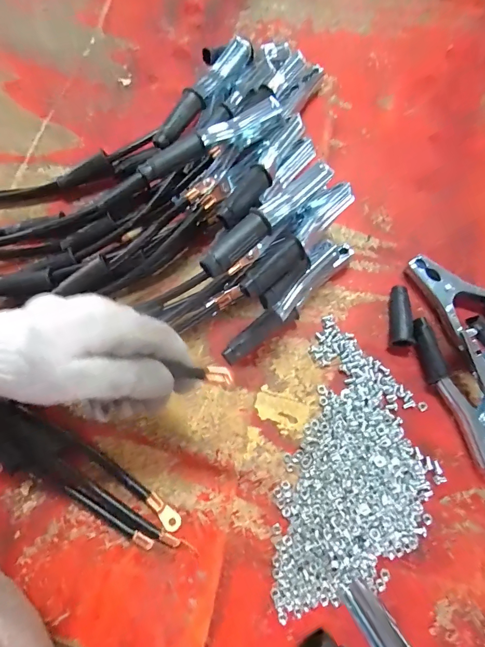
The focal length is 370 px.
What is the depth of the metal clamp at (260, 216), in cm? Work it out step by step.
Endpoints: (204, 272), (327, 164)
Real size ≈ 13.3 cm
Apparent size = √((327 − 204)² + (272 − 164)²) = 164 px
Depth = focal length × real size / apparent size = 370 × 13.3 / 164 = 30.0 cm
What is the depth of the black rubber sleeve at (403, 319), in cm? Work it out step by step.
Endpoints: (400, 285), (401, 347)
Real size ≈ 6.1 cm
Apparent size = √((401 − 400)² + (347 − 285)²) = 62 px
Depth = focal length × real size / apparent size = 370 × 6.1 / 62 = 36.4 cm
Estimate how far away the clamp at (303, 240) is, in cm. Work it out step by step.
Endpoints: (346, 182), (247, 297)
Real size ≈ 13.1 cm
Apparent size = √((346 − 247)² + (297 − 182)²) = 152 px
Depth = focal length × real size / apparent size = 370 × 13.1 / 152 = 31.9 cm
